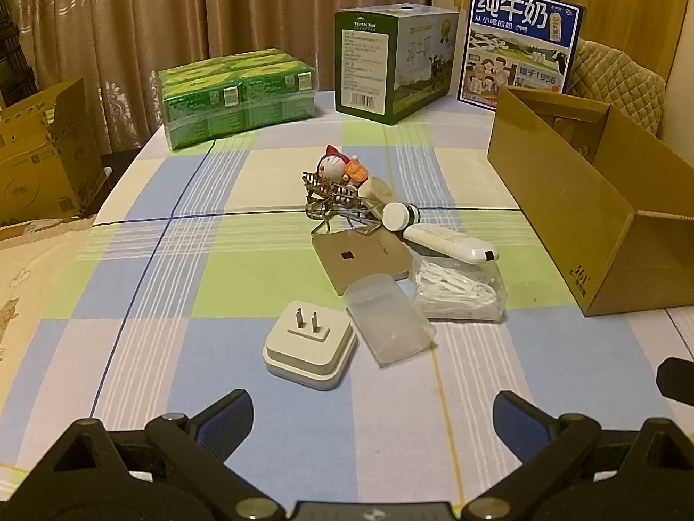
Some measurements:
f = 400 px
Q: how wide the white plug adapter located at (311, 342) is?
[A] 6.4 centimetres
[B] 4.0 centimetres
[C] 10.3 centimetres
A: [A] 6.4 centimetres
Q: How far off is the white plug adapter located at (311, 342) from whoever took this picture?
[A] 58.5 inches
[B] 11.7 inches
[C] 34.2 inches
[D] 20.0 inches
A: [B] 11.7 inches
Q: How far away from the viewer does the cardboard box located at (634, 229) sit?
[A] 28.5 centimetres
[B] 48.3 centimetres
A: [A] 28.5 centimetres
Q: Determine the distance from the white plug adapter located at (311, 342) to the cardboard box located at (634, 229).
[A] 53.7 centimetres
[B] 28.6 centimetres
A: [B] 28.6 centimetres
